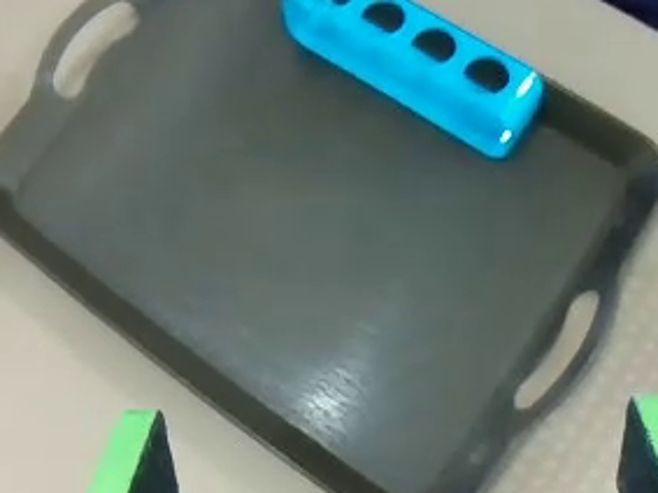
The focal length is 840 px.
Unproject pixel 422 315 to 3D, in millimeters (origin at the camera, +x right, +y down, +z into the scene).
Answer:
(56, 42, 511)

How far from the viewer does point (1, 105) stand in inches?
23.54

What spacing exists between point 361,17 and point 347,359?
21.1cm

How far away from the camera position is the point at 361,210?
53.4cm

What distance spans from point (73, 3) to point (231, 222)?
0.230 meters

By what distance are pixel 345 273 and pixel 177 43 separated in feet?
0.690

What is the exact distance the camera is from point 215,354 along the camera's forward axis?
0.519 metres

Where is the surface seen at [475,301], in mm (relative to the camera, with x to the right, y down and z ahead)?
(89, 34, 509)

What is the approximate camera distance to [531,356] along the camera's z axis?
494 millimetres

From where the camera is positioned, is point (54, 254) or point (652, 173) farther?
point (54, 254)

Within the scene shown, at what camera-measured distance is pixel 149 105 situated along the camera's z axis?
0.576 m

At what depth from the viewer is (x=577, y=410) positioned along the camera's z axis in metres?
0.487

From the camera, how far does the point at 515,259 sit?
1.684ft

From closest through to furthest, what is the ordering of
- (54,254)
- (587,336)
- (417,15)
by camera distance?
(587,336), (417,15), (54,254)

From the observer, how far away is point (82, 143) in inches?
22.62

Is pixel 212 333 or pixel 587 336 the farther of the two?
pixel 212 333

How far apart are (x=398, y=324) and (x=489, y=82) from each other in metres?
0.158

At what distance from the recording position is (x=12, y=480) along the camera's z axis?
0.516 m

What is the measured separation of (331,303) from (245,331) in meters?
0.056

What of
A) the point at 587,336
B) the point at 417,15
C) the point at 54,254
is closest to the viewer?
the point at 587,336

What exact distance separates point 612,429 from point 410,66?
0.251 metres

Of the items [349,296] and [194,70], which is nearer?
[349,296]

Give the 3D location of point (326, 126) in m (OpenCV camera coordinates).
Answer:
(-0.002, -0.079, 0.554)
